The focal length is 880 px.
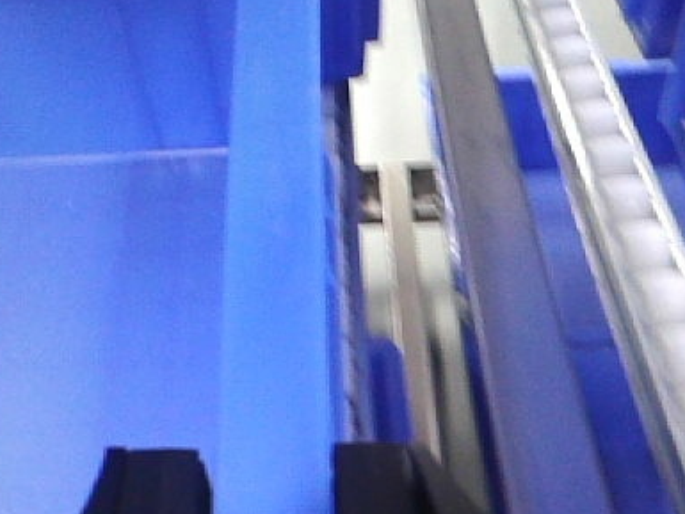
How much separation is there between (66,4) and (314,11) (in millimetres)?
131

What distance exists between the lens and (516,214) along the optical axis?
437 mm

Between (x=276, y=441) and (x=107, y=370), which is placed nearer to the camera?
(x=276, y=441)

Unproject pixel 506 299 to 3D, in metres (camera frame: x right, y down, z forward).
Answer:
(0.072, 0.019, 0.401)

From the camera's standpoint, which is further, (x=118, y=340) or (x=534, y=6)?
(x=534, y=6)

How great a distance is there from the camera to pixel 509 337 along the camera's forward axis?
15.19 inches

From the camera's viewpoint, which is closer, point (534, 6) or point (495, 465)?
point (495, 465)

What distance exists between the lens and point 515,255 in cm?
42.0

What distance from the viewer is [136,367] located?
11.41 inches

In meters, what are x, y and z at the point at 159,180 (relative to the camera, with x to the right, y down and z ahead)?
(-0.066, -0.028, 0.313)

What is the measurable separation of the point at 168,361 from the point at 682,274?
0.897 ft

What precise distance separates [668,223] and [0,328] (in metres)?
0.336

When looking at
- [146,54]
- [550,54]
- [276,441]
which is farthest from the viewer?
[550,54]

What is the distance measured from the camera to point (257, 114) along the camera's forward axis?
12.8 centimetres

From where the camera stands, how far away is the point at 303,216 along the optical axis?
4.87 inches

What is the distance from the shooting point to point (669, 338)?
0.438 m

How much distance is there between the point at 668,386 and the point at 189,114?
261mm

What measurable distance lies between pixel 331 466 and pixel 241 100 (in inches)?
2.20

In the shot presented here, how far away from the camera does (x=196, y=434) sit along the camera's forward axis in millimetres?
290

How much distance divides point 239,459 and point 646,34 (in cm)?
72.3

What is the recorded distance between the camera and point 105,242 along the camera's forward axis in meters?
0.304

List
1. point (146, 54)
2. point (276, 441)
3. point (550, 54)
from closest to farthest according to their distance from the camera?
point (276, 441)
point (146, 54)
point (550, 54)

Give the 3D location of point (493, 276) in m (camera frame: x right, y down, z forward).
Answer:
(0.068, 0.009, 0.412)
